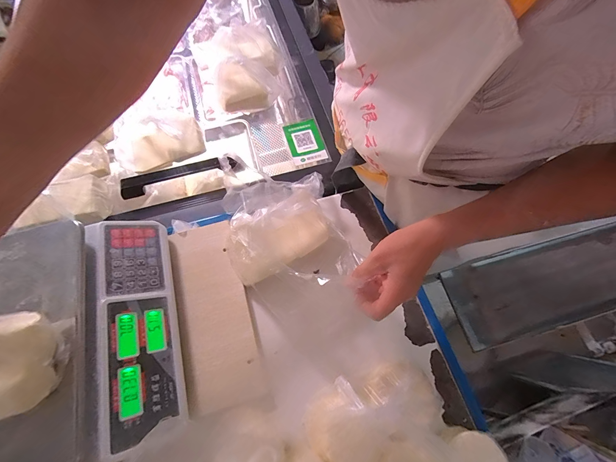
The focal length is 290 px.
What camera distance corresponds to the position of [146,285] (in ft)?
1.44

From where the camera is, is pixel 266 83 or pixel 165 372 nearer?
pixel 165 372

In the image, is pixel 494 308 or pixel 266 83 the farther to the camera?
pixel 494 308

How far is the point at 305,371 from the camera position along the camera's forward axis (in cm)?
44.8

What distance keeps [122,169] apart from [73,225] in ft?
0.87

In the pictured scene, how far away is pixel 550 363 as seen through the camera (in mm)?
1096

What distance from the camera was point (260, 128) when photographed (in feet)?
3.64

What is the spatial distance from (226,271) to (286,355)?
0.569 feet

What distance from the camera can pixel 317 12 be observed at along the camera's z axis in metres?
1.22

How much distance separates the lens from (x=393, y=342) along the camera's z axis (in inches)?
18.30

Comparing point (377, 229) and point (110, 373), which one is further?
point (377, 229)

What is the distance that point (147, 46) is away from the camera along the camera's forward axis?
26.4 cm

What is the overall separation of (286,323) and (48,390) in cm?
29.7

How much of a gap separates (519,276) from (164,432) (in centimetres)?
115.7

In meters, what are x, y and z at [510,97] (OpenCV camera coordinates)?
(0.159, -0.105, 0.223)

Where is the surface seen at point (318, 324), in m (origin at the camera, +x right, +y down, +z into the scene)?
(0.018, 0.156, 0.478)

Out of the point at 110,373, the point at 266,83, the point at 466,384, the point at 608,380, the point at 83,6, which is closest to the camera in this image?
the point at 83,6

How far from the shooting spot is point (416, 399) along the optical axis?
0.37m

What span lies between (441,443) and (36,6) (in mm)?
606

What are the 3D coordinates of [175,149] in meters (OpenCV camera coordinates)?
(-0.299, -0.184, 0.644)

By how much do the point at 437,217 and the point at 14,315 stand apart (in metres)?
0.50

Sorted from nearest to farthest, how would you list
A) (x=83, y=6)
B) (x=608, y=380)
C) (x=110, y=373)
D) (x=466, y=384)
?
1. (x=83, y=6)
2. (x=110, y=373)
3. (x=466, y=384)
4. (x=608, y=380)

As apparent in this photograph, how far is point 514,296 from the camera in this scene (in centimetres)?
99.7
